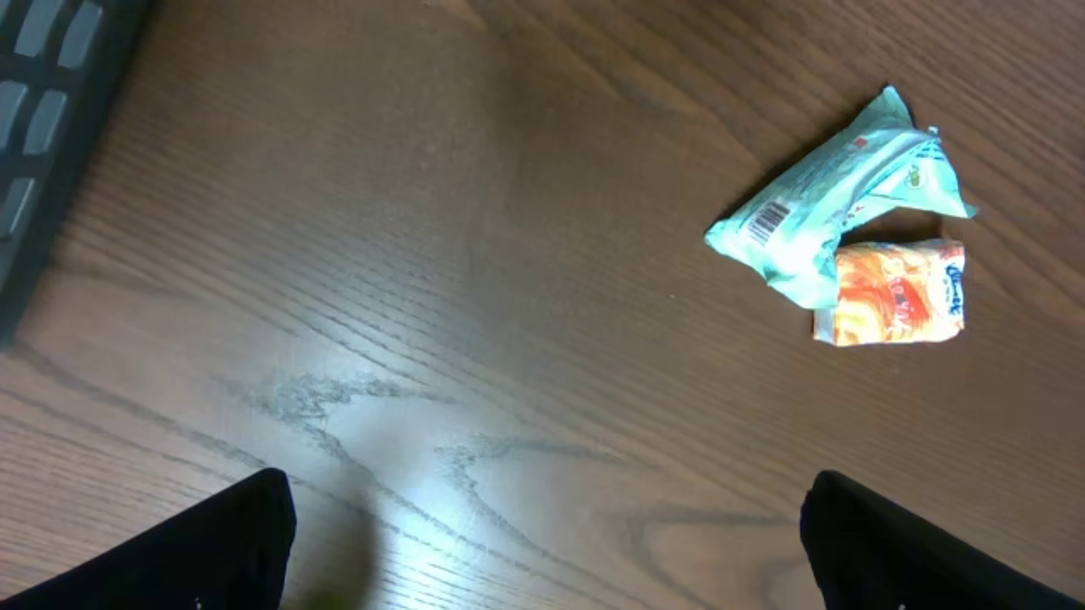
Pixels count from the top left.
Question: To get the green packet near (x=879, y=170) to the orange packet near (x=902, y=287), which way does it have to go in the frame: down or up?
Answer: down

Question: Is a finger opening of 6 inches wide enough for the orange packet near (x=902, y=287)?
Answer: yes

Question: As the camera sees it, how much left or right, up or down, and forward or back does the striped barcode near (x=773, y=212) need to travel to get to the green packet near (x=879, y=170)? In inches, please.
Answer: 1.7 inches right, 0.7 inches up and 0.7 inches back

